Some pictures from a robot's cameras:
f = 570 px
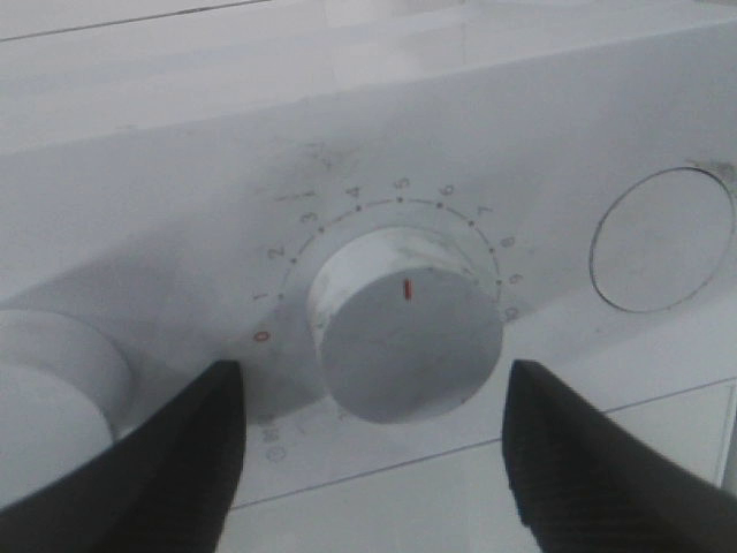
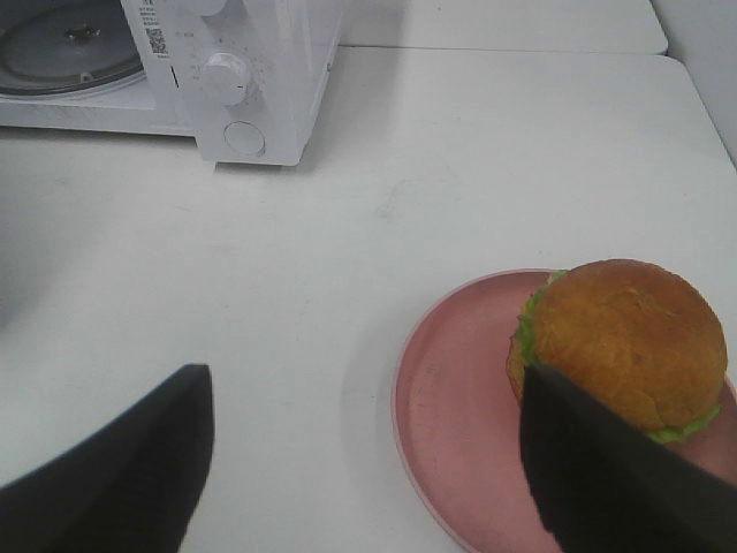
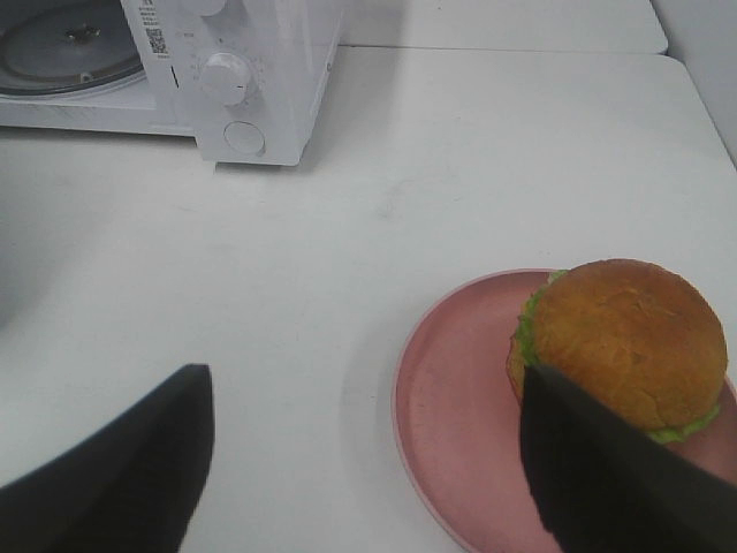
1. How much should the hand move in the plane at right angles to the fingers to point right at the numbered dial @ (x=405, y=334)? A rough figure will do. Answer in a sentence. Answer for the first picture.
To center the numbered dial @ (x=405, y=334) on the tool axis, the gripper moves 1 centimeter right and 2 centimeters up.
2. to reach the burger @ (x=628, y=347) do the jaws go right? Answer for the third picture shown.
yes
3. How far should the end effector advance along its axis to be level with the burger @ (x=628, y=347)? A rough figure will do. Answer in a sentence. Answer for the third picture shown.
The burger @ (x=628, y=347) lies ahead of the gripper tips, along the gripper axis, by 16 centimeters.
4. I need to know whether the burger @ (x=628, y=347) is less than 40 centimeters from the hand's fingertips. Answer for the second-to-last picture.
yes
